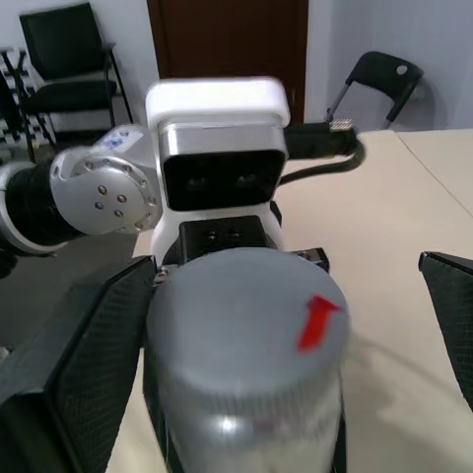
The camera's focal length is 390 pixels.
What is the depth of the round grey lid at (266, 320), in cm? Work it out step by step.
Actual span ≈ 4.6 cm
Endpoints: (149, 337), (347, 309)
Apparent span = √((347 - 149)² + (337 - 309)²) = 200 px
Depth = focal length × actual span / apparent span = 390 × 4.6 / 200 = 9.0 cm
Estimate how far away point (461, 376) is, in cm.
8.2
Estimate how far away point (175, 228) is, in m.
0.17
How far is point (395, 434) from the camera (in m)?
0.27
